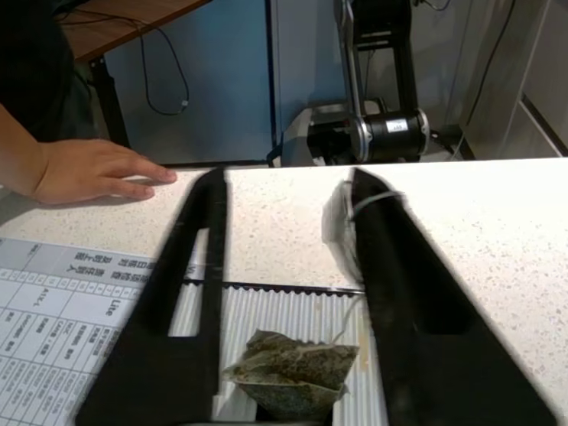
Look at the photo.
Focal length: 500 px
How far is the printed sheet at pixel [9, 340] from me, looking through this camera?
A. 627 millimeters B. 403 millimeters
B
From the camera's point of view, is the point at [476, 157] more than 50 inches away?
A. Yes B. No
A
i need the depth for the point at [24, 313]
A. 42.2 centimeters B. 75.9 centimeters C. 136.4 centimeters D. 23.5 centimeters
A
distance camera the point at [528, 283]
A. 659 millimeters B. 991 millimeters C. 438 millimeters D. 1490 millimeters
C
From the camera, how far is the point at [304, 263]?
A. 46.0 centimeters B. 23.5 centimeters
A
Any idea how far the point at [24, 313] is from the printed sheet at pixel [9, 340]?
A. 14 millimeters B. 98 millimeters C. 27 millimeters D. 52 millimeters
C
